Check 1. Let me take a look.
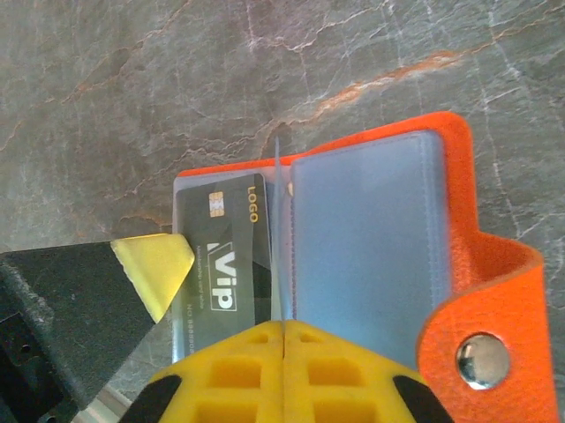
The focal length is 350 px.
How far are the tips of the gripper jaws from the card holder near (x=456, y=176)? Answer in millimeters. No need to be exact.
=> I estimate 70 millimetres.
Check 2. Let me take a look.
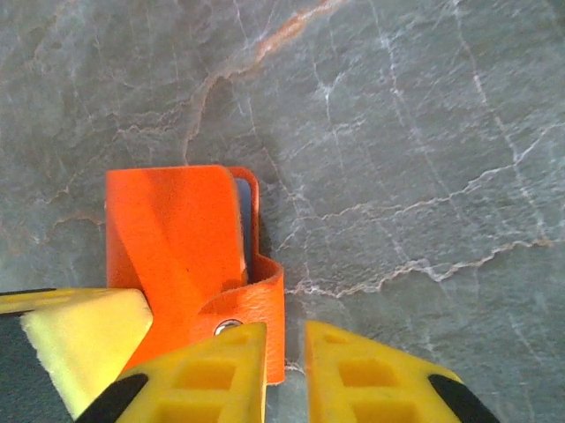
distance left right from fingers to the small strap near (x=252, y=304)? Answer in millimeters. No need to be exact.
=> 10 millimetres left, roughly.
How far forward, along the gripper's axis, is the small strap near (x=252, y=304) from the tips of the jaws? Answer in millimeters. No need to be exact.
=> Approximately 10 millimetres.
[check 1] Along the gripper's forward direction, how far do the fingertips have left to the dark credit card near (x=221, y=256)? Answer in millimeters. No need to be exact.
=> Something like 59 millimetres.
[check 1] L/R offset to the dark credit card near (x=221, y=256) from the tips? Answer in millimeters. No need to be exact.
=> 29 millimetres left, more or less.
